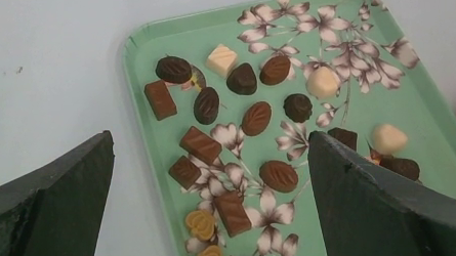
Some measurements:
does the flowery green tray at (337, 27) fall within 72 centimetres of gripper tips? yes
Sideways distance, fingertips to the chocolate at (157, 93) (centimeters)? The TCP must translate sideways to align with the chocolate at (157, 93), by 5.2 centimetres to the left.
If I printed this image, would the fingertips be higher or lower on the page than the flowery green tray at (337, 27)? In the image, the fingertips appear lower than the flowery green tray at (337, 27).
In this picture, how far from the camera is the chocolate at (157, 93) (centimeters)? From where the picture was taken, the chocolate at (157, 93) is about 38.0 centimetres away.
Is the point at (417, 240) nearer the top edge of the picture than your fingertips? No.
